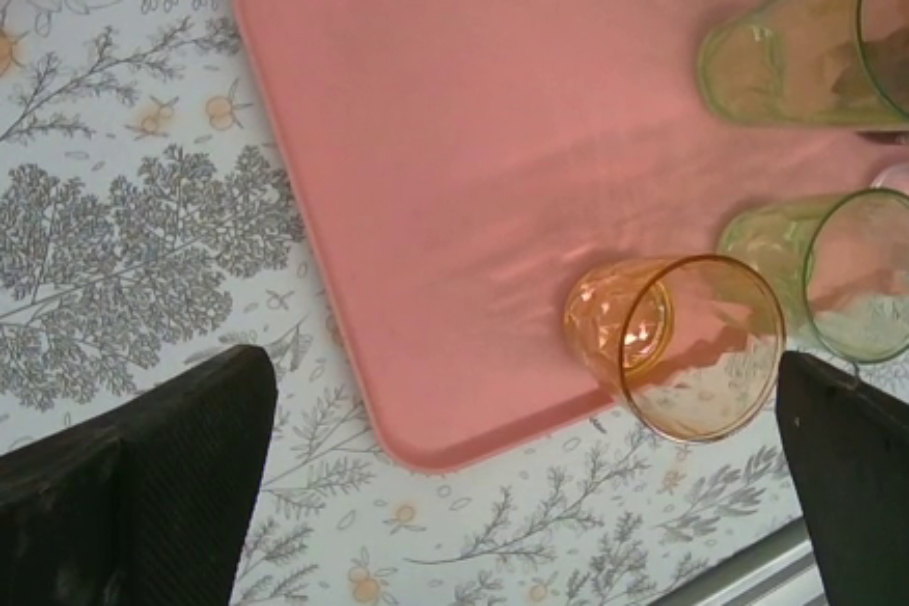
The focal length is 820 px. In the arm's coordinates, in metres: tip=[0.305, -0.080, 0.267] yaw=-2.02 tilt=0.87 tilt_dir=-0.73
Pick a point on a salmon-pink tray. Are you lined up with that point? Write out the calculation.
Salmon-pink tray: pixel (474, 52)
Where the gripper would land if it went straight down: (363, 278)
Gap right in the picture ≈ 0.055 m
Gap up in the picture ≈ 0.111 m
Picture right, in the arm's axes = (cos(yaw), sin(yaw)) = (cos(-2.02), sin(-2.02)) = (-0.434, -0.901)
Picture up, in the arm's axes = (-sin(yaw), cos(yaw)) = (0.901, -0.434)
Move = gap right * picture right + gap up * picture up = 0.055 * (-0.434, -0.901) + 0.111 * (0.901, -0.434) = (0.076, -0.098) m
Target = tip + move = (0.305, -0.080) + (0.076, -0.098) = (0.381, -0.178) m
Length of the move = sqrt(0.076^2 + (-0.098)^2) = 0.124 m
Lined up (within 0.02 m)? 0.124 >= 0.02, so no
